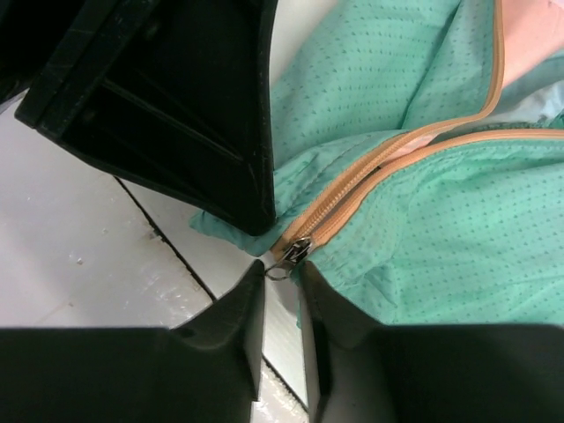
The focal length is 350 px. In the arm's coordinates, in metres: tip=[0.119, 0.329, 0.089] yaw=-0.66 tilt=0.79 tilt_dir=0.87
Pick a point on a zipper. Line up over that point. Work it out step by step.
Zipper: at (370, 181)
Where the gripper would land: (281, 268)
Gap right in the image ~ 0.043 m
Gap up in the image ~ 0.037 m
Image right, in the arm's axes = (cos(yaw), sin(yaw)) = (cos(-0.66), sin(-0.66)) = (0.790, -0.613)
Image up, in the arm's axes = (-sin(yaw), cos(yaw)) = (0.613, 0.790)
Move = gap right * image right + gap up * image up = 0.043 * (0.790, -0.613) + 0.037 * (0.613, 0.790) = (0.057, 0.003) m
Target = tip + move = (0.119, 0.329) + (0.057, 0.003) = (0.176, 0.332) m
Length of the move = sqrt(0.057**2 + 0.003**2) = 0.057 m
Lined up before the move (within 0.02 m)? 0.057 >= 0.02, so no
